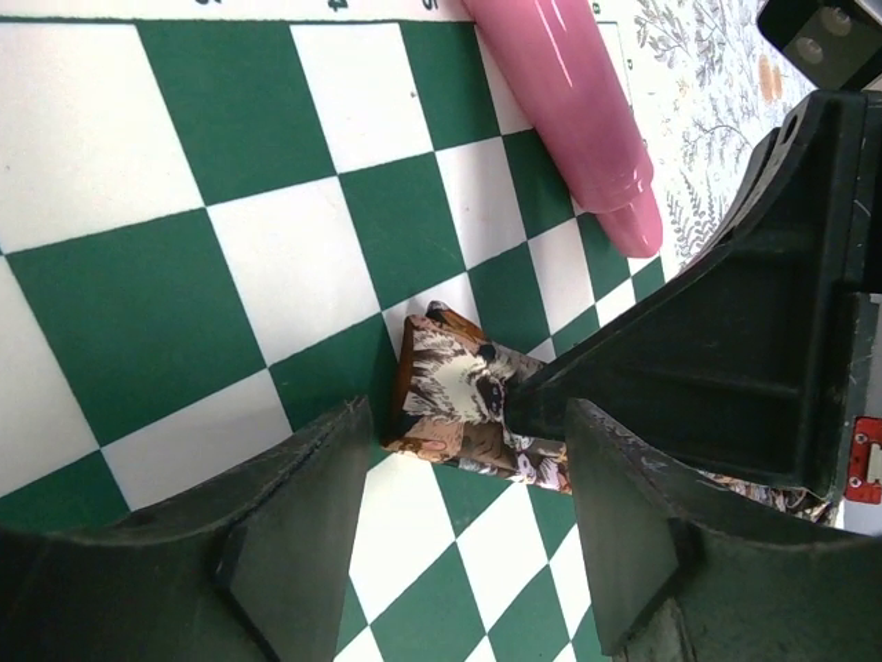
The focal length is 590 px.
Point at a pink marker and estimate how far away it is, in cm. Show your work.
Location: (542, 35)
Endpoints: (541, 137), (623, 92)
Span in the image = √((623 - 541)² + (137 - 92)²) = 94 px
Physical span ≈ 3.1 cm
Depth = focal length × physical span / span in the image = 590 × 3.1 / 94 = 19.5 cm
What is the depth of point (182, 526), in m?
0.070
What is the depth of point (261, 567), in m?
0.076
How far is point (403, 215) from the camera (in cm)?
16.8
